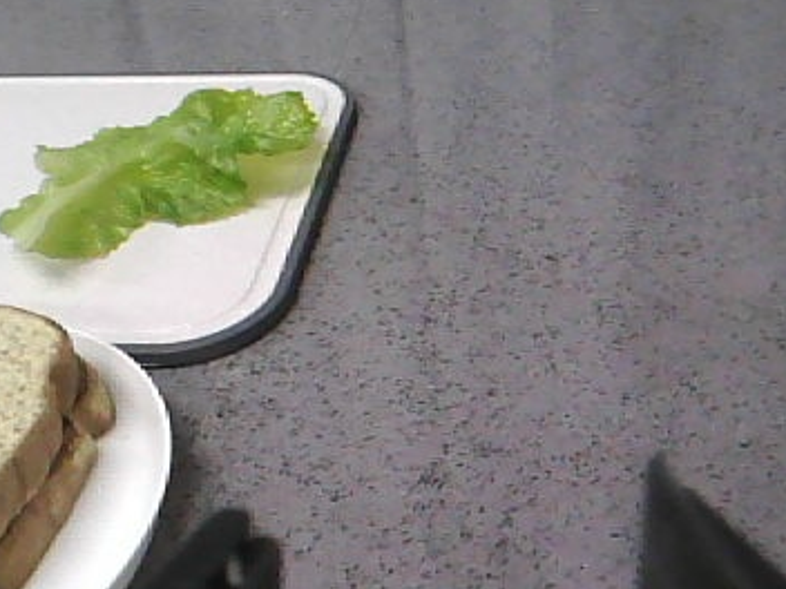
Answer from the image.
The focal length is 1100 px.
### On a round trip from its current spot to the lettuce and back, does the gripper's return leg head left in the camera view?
No

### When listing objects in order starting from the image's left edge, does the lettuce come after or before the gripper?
Before

